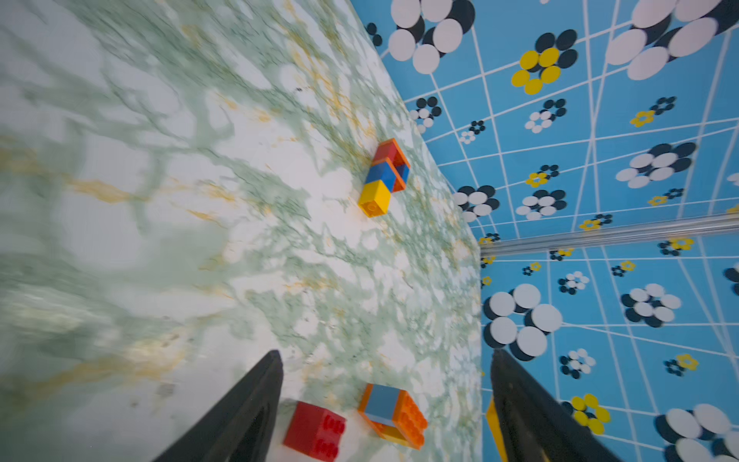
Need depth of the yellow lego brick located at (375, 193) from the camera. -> Approximately 37.6 centimetres.
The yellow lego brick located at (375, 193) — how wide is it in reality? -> About 5.2 centimetres.
